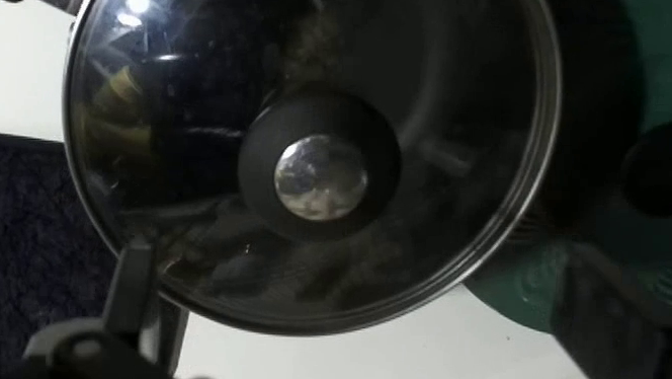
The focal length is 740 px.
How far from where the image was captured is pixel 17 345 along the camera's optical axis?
423 mm

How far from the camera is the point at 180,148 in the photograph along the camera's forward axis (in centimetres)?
28.3

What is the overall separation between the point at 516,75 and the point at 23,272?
28.5cm

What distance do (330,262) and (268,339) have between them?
6.44 inches

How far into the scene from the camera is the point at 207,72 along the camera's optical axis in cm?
27.5

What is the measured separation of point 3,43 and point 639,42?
13.21 inches

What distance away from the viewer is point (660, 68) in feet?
1.401

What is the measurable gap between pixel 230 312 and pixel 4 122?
182 mm

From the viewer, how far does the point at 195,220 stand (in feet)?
0.965

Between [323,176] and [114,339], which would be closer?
[114,339]

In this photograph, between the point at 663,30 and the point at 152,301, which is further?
the point at 663,30

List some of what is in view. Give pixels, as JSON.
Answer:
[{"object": "black-knobbed round glass lid", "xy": [313, 73]}]

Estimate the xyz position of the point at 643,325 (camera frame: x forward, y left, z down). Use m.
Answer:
(0.137, -0.052, 0.023)

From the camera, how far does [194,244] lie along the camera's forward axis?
29.6 cm

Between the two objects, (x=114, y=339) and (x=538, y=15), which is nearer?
(x=114, y=339)

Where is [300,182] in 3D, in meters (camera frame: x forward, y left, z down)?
(0.229, 0.011, -0.002)

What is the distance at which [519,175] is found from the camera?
31.7cm

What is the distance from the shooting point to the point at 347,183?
0.230 metres
